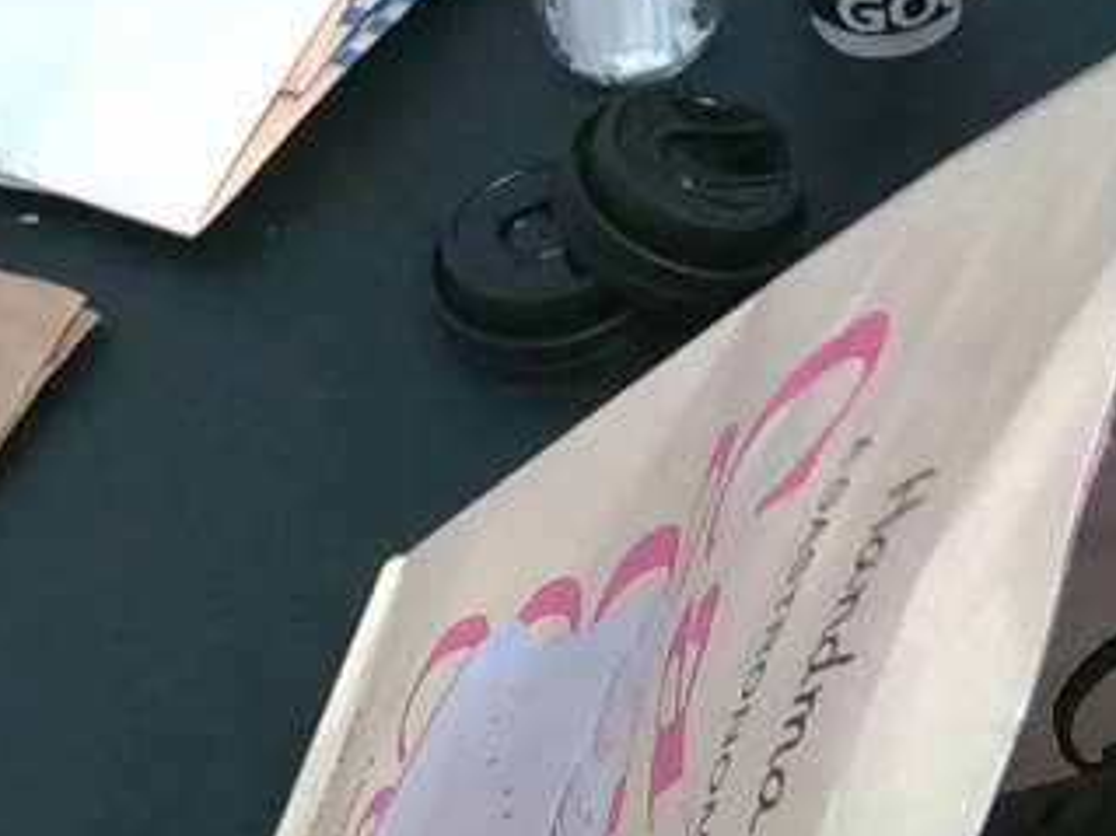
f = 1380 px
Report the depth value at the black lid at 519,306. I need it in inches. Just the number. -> 18.0
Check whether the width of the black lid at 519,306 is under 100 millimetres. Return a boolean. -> true
